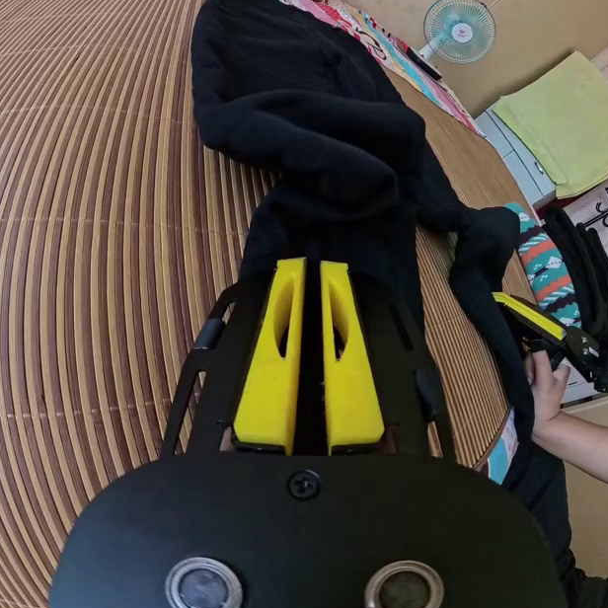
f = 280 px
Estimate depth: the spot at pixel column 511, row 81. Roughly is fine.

54 inches

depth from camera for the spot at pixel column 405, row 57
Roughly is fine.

37 inches

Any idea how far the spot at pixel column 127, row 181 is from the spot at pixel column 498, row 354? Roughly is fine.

17 inches

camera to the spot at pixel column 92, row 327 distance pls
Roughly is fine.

5 inches

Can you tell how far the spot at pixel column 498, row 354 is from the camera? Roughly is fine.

12 inches

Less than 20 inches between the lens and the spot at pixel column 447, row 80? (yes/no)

No

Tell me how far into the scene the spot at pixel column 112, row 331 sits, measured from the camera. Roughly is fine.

5 inches

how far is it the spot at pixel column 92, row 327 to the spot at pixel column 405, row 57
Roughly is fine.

61 inches

